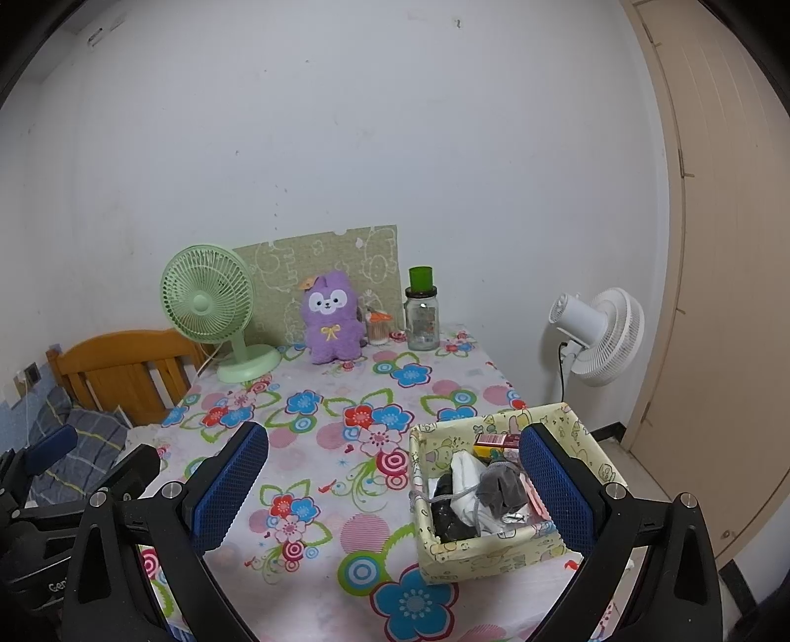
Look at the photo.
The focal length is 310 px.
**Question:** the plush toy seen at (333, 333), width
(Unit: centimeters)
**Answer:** 12.6 centimeters

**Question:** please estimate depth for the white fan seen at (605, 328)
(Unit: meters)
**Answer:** 0.677 meters

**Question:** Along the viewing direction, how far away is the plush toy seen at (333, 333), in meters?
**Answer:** 0.680 meters

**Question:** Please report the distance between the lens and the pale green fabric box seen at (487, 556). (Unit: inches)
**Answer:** 7.3 inches

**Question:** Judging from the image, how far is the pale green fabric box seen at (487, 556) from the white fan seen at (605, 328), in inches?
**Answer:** 28.6 inches

